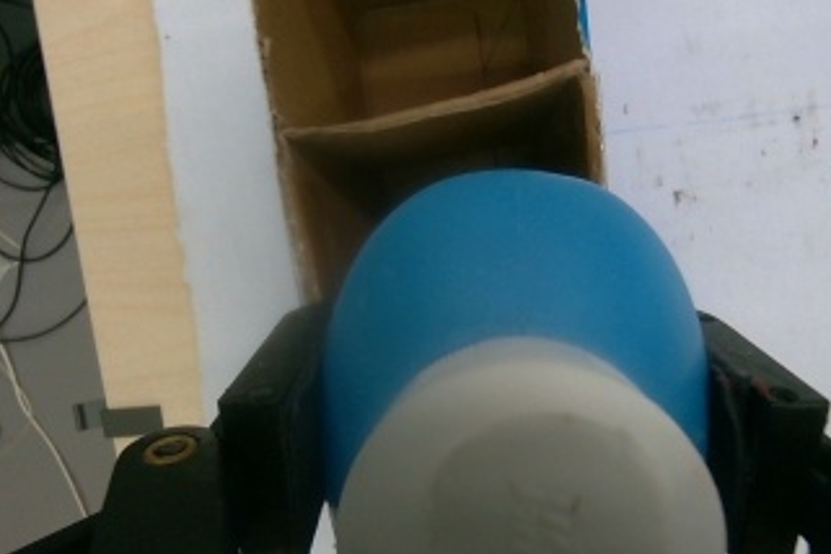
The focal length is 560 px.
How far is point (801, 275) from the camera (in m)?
0.32
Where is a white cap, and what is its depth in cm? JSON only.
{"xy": [529, 500], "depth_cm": 5.5}
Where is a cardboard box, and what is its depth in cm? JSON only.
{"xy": [433, 86], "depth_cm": 32.5}
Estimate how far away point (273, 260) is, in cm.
35.7
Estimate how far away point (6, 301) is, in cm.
109.6
